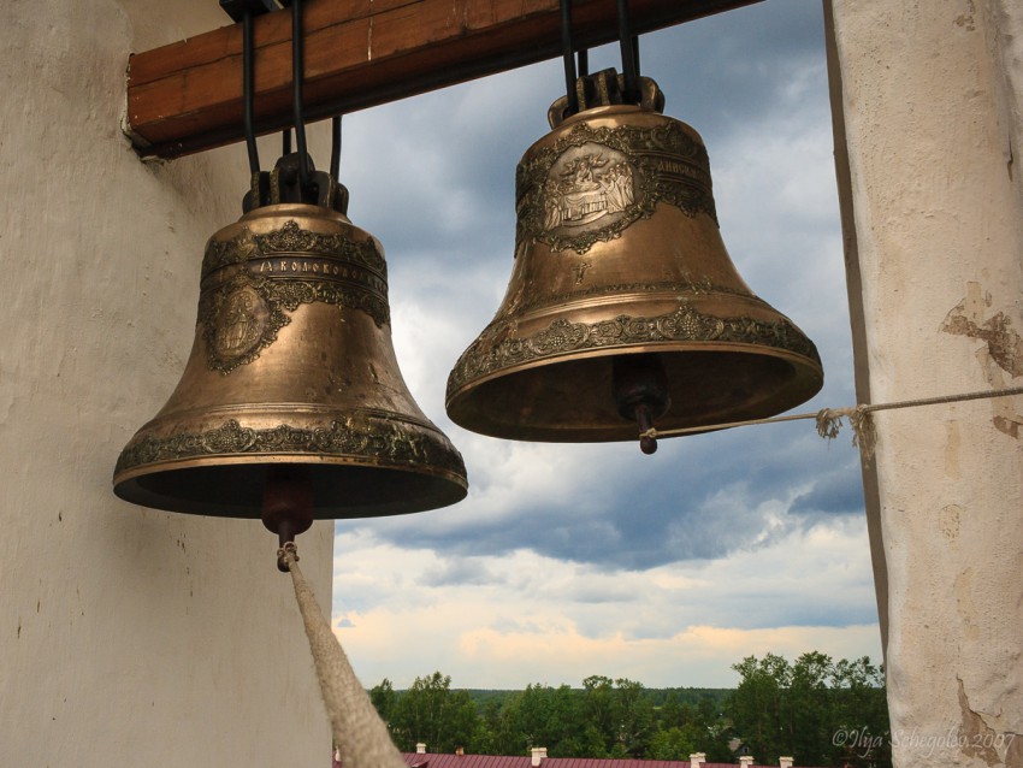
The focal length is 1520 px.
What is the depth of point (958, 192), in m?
2.078
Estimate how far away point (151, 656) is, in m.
2.720
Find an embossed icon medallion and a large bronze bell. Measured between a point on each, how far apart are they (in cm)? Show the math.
Embossed icon medallion: pixel (587, 189), depth: about 228.7 cm
Large bronze bell: pixel (624, 294), depth: about 211.3 cm
Difference in the image plane: about 17.2 cm
Depth difference = 228.7 - 211.3 = 17.4 cm
Distance = sqrt(difference in the image plane^2 + depth difference^2) = sqrt(17.2^2 + 17.4^2) = 24.5 cm
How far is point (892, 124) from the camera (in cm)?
213.9
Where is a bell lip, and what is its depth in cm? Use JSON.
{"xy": [628, 430], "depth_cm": 248.9}
